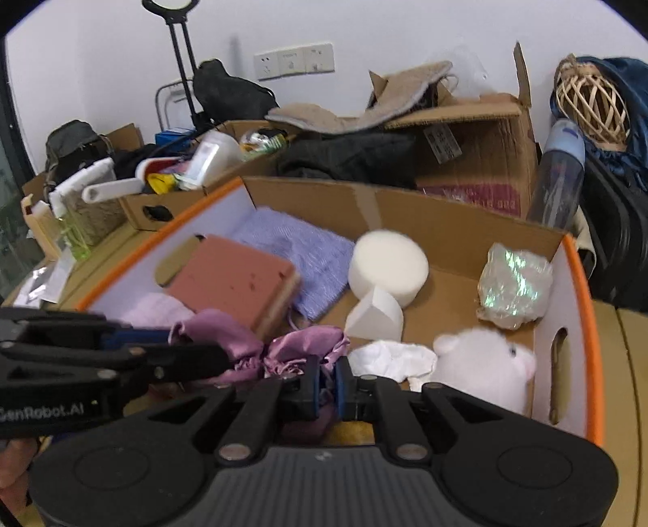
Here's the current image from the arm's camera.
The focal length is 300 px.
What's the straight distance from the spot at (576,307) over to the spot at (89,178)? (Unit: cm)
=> 61.6 centimetres.
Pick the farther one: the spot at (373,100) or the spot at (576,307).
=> The spot at (373,100).
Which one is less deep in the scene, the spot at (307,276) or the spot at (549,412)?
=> The spot at (549,412).
